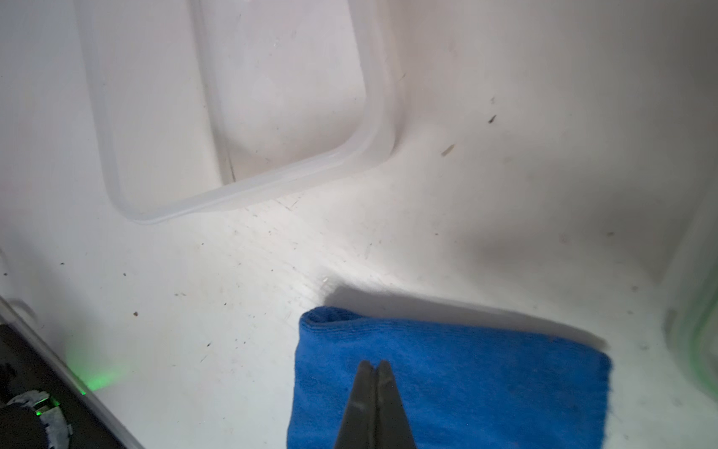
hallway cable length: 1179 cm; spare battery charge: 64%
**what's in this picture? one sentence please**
a folded blue cloth lies on a white, slightly dirty surface near a clear plastic container, with the dark tip of a gripper at the bottom edge.

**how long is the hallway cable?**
the hallway cable is 1179 cm long.

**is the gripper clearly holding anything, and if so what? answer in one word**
nothing

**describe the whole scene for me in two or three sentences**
the camera looks down at a white surface scattered with small dark specks, with a blue cloth at the bottom and a translucent plastic container at the top left. part of another clear, greenish object shows at the right edge. in the bottom left corner there's a dark area with some green light glowing next to it.

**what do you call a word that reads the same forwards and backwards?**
it's called a palindrome.

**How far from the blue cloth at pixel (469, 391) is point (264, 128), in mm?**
around 187 mm

